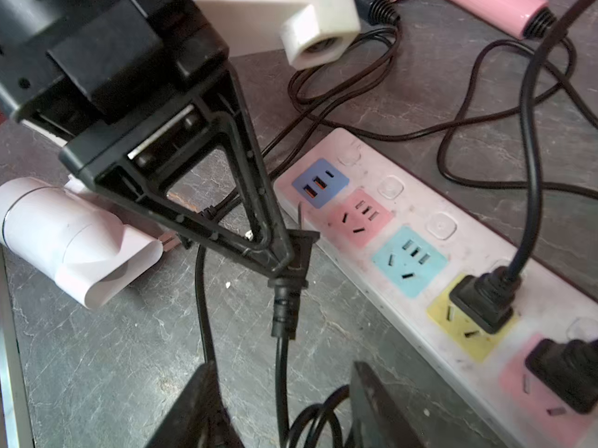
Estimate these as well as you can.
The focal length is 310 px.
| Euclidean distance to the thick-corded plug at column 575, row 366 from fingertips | 127 millimetres |
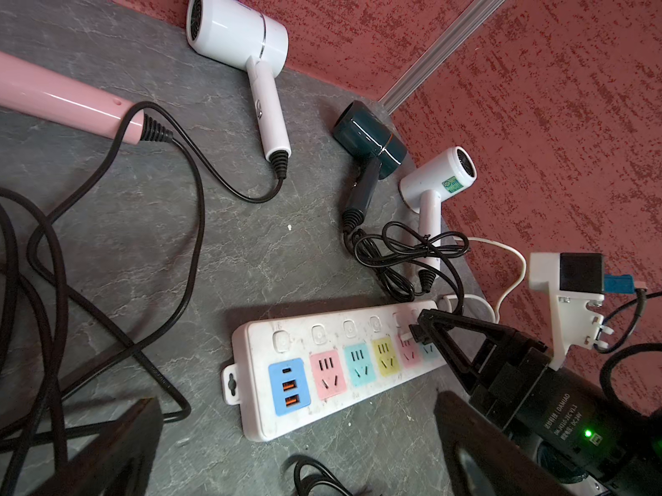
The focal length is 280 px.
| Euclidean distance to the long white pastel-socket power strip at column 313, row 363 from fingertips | 151 millimetres |
